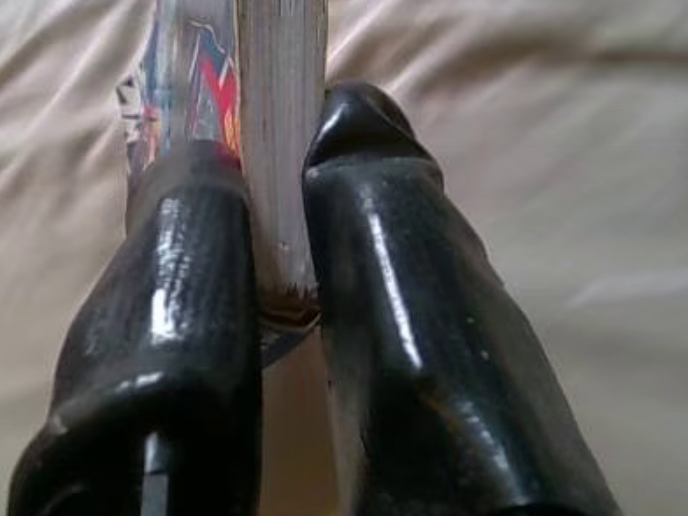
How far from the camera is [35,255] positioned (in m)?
0.363

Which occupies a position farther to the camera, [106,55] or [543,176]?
[106,55]

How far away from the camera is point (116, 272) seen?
67 mm

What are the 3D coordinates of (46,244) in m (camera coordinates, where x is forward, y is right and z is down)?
(0.363, -0.162, -0.007)

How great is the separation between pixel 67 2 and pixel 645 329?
0.387 metres

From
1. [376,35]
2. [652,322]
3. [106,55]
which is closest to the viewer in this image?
[652,322]

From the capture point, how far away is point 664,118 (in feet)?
0.910

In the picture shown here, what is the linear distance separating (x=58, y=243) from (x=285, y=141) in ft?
1.034

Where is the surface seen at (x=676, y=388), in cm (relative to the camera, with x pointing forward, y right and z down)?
(24.0, 10.6, 4.2)

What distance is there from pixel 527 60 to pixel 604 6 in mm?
38

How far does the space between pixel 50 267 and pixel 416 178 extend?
326 millimetres

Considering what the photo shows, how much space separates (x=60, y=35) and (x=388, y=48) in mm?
225

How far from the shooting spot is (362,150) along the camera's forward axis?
80mm

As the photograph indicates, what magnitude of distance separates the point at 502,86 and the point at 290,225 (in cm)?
24.5

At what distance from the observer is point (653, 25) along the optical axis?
0.964 feet

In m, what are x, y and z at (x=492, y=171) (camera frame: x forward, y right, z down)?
(0.292, 0.059, -0.035)

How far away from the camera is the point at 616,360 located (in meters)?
0.250

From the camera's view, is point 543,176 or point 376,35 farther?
point 376,35

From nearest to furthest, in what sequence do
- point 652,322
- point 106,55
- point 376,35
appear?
1. point 652,322
2. point 376,35
3. point 106,55

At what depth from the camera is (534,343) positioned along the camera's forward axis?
0.246 ft

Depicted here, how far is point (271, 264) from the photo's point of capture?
8.2 cm

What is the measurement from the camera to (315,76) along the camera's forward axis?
0.273 feet
